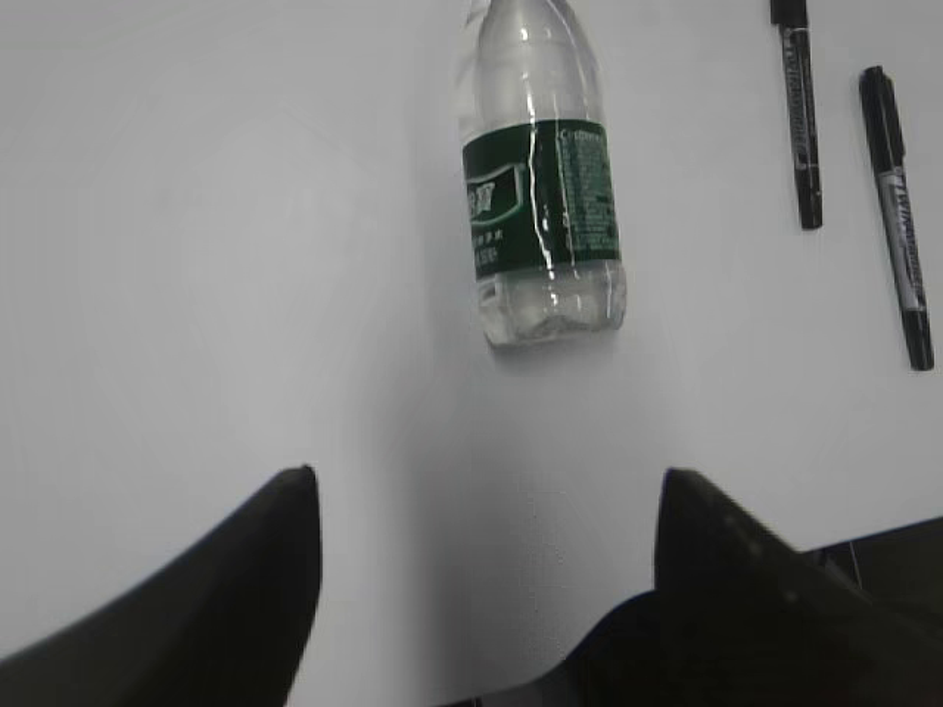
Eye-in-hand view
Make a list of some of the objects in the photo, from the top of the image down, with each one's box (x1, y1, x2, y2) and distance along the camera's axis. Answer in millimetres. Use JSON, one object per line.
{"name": "clear plastic water bottle", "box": [458, 0, 626, 346], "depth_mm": 266}
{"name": "black marker pen", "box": [772, 0, 822, 230], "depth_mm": 332}
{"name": "black marker pen", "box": [860, 66, 934, 371], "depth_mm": 334}

